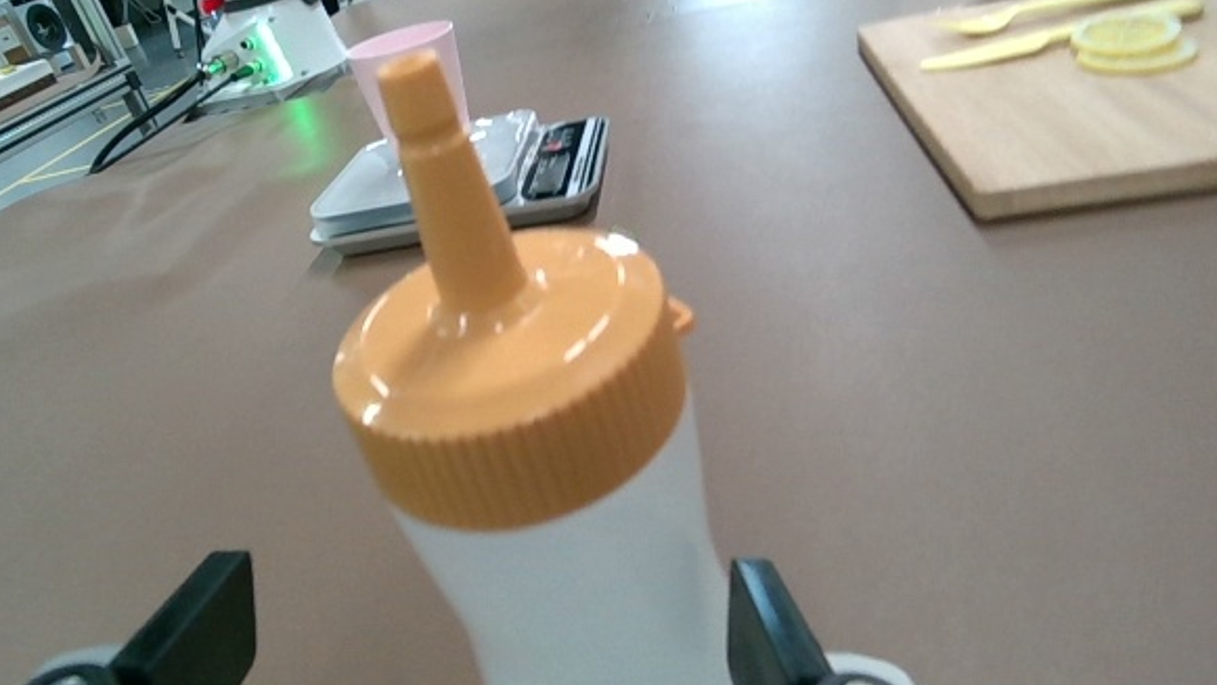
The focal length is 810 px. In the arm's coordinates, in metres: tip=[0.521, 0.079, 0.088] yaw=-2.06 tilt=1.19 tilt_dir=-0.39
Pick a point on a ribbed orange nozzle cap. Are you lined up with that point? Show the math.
Ribbed orange nozzle cap: at (512, 380)
Spot straight below the gripper: (498, 573)
Offset right in the image ~ 0.023 m
Offset up in the image ~ -0.028 m, after correcting for the viewing angle (in raw pixels, the point is above the landing spot)
Image right, in the arm's axes = (cos(yaw), sin(yaw)) = (cos(-2.06), sin(-2.06)) = (-0.470, -0.883)
Image up, in the arm's axes = (-sin(yaw), cos(yaw)) = (0.883, -0.470)
Move = offset right * image right + offset up * image up = 0.023 * (-0.470, -0.883) + (-0.028) * (0.883, -0.470) = (-0.036, -0.007) m
Target = tip + move = (0.521, 0.079) + (-0.036, -0.007) = (0.485, 0.072) m
Length of the move = sqrt((-0.036)**2 + (-0.007)**2) = 0.037 m
Lined up (within 0.02 m)? 0.037 >= 0.02, so no
